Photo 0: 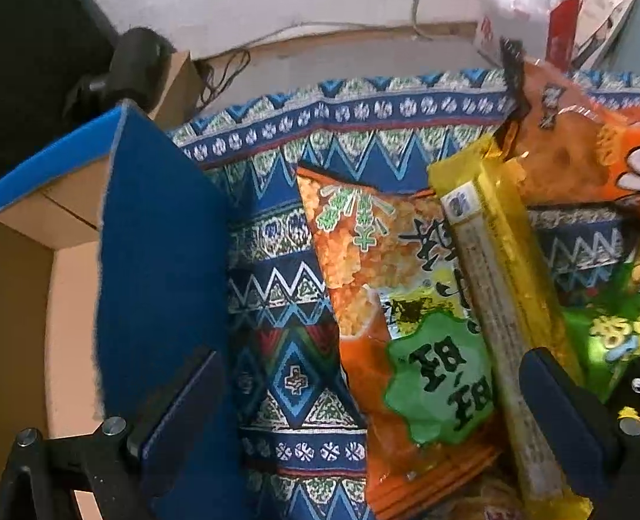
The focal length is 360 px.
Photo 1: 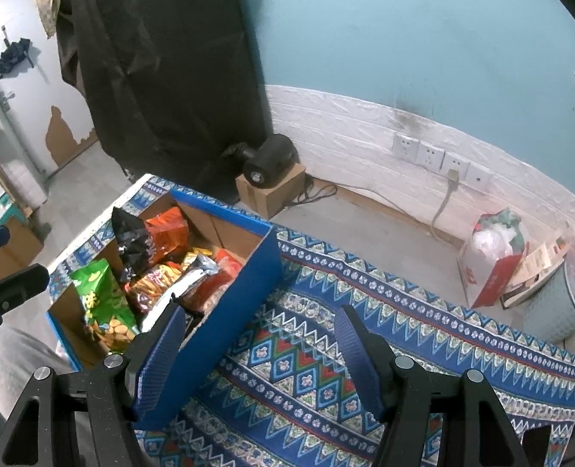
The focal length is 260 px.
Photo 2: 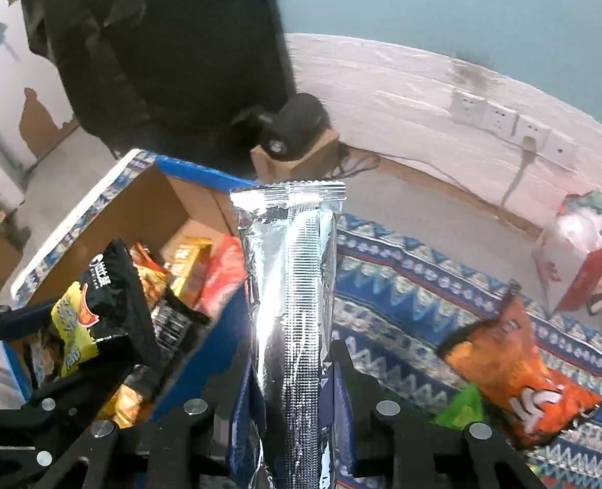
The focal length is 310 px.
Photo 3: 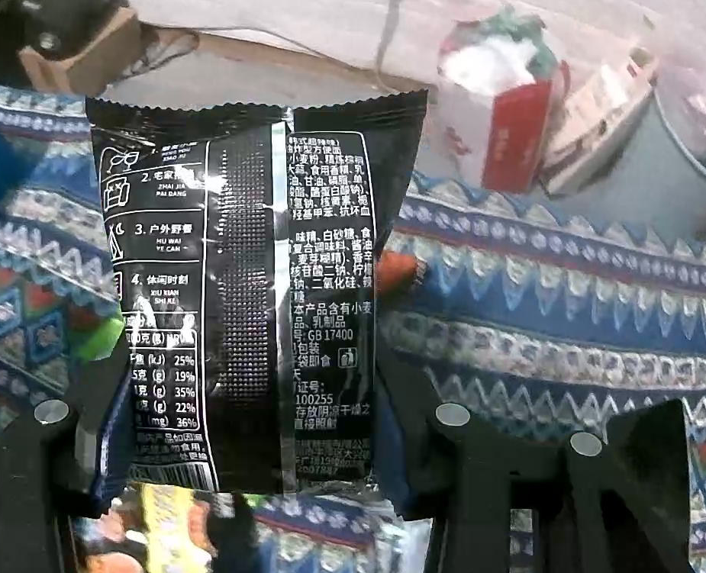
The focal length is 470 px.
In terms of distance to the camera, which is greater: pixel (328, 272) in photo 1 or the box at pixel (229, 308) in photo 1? Pixel (328, 272) in photo 1.
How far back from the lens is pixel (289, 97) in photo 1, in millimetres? 878 mm.
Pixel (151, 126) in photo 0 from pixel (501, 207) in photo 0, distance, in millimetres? 175 mm.
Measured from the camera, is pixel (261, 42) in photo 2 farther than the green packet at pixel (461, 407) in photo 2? Yes.
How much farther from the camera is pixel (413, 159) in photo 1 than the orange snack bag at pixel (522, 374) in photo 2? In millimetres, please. 581 mm.
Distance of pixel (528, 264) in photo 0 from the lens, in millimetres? 140 mm.
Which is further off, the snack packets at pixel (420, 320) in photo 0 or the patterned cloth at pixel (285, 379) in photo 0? The patterned cloth.
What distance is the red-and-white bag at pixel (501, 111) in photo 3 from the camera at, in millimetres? 586 mm.
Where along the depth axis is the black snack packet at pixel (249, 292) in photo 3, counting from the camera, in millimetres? 91 mm.
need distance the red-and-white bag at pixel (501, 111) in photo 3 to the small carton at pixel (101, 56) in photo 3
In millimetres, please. 775 mm.
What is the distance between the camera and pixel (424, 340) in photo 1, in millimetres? 319 mm.
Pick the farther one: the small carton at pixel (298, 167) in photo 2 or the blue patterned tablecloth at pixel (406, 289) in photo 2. The small carton.
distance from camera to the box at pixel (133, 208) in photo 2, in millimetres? 350 mm.
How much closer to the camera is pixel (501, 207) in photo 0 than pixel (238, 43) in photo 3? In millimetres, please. 722 mm.
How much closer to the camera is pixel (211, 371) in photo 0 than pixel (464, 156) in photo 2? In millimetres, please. 641 mm.
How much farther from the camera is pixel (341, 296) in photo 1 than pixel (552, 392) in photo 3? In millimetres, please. 67 mm.
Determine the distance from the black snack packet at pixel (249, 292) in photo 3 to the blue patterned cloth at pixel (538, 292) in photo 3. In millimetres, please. 268 mm.
